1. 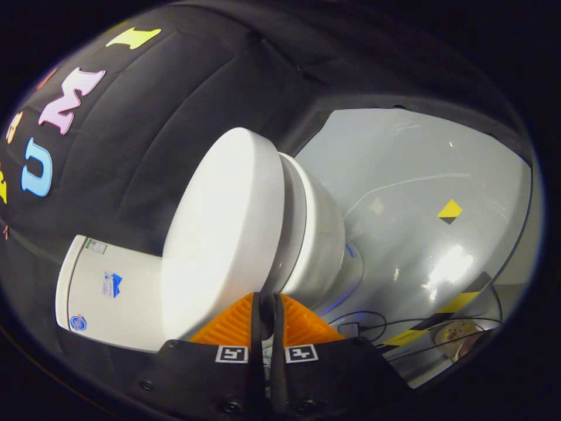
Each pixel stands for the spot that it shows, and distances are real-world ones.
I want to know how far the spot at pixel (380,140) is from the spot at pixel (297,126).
18.5 inches

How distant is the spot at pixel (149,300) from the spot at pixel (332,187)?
24.4 inches

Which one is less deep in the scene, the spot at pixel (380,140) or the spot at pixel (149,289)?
the spot at pixel (149,289)

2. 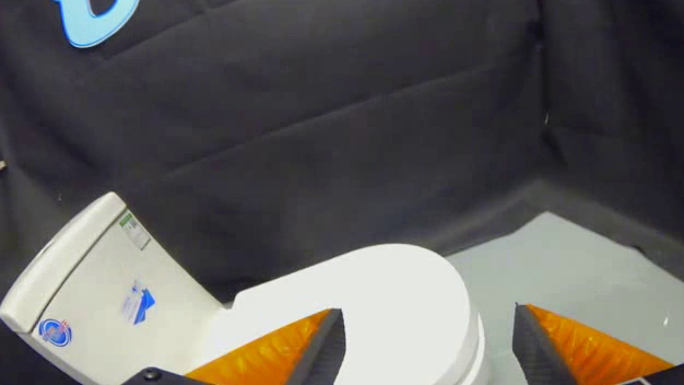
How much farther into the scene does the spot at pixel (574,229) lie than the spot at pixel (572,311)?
7.8 inches

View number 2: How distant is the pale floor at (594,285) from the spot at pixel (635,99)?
20.4 inches

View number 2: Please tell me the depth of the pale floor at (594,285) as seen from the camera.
25.6 inches

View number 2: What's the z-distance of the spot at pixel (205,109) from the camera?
31.9 inches

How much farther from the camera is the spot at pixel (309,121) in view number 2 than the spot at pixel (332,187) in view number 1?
11.4 inches

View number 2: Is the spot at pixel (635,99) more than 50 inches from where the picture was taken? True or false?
false

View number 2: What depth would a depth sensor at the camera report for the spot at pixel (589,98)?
29.3 inches

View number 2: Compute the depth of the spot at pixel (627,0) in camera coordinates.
18.5 inches

